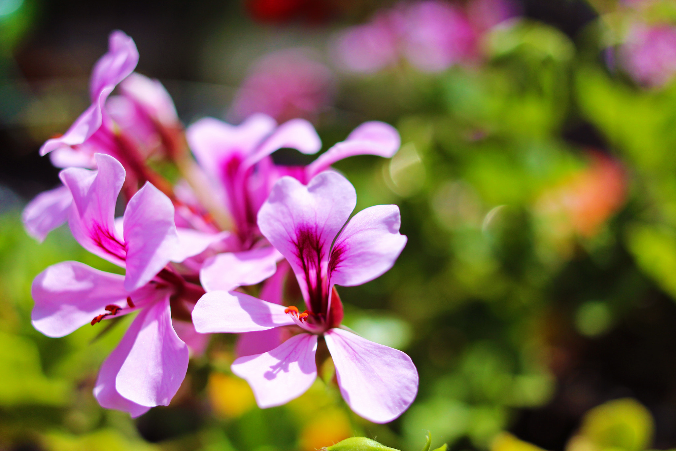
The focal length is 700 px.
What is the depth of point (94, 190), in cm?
11.0
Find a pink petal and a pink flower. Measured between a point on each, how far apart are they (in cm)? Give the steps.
Pink petal: at (307, 222), depth ≈ 11.1 cm
Pink flower: at (127, 293), depth ≈ 12.0 cm
Difference in the image plane ≈ 3.4 cm
Depth difference = 12.0 − 11.1 = 0.9 cm
Distance = √(difference in the image plane² + depth difference²) = √(3.4² + 0.9²) = 3.5 cm
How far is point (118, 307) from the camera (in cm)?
11.9
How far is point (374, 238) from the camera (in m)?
0.11
